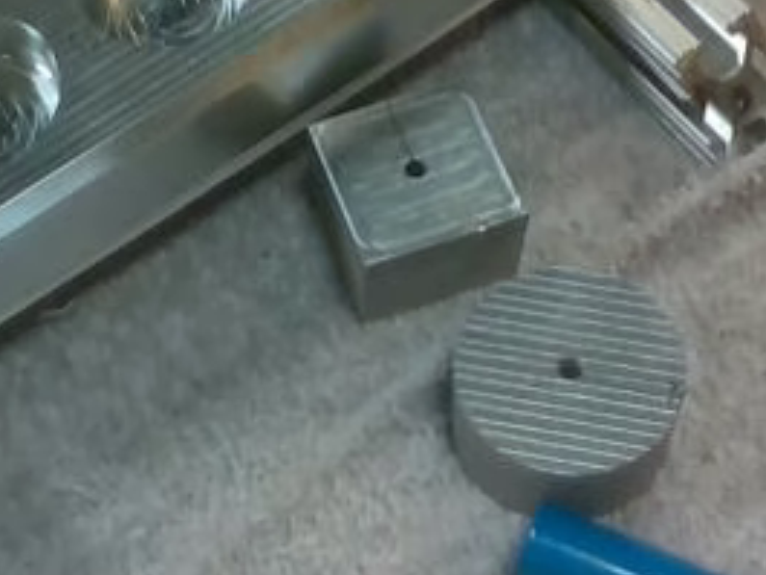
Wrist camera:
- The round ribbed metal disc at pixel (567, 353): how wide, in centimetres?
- 4.7 centimetres
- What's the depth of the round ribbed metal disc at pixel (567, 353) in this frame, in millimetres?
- 375 millimetres
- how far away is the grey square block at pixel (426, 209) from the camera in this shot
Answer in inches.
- 15.4 inches
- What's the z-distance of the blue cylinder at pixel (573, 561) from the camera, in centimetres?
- 36.6 centimetres
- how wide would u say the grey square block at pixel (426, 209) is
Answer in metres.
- 0.040 metres
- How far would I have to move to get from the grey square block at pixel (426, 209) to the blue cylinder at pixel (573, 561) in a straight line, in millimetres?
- 84 millimetres
